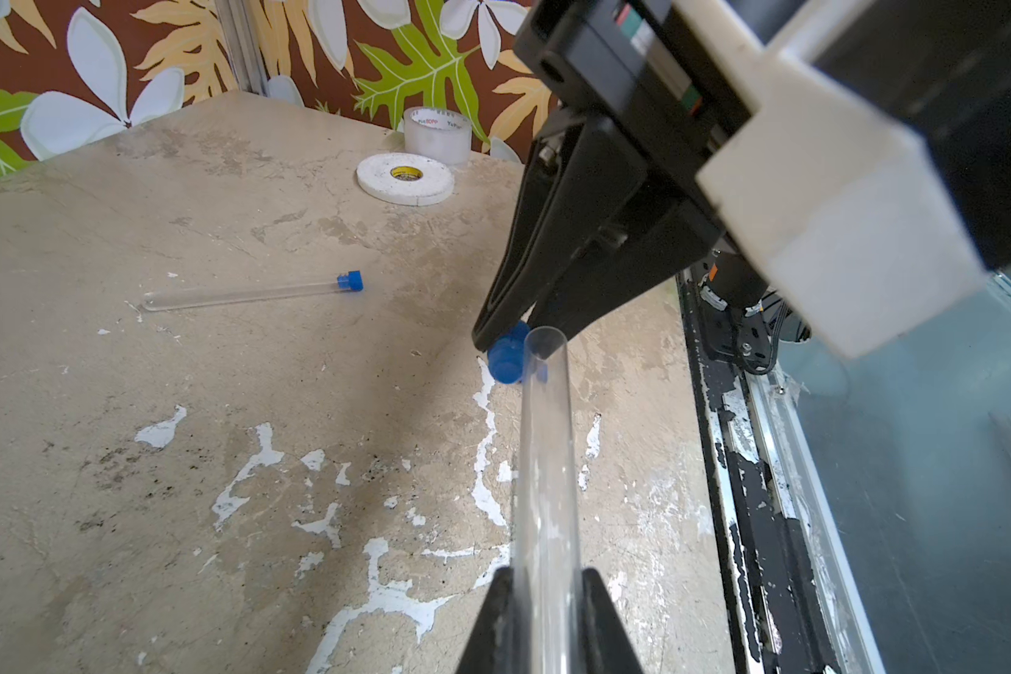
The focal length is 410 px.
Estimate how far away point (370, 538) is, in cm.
24.6
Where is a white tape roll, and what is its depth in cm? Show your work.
Location: (403, 178)
Edge pixels: (356, 172), (453, 184)
Apparent span = √((453 − 356)² + (184 − 172)²) = 98 px
True span ≈ 12.0 cm
Distance from the camera = focal length × true span / apparent span = 410 × 12.0 / 98 = 50.2 cm
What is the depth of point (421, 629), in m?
0.222
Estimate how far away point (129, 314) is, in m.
0.321
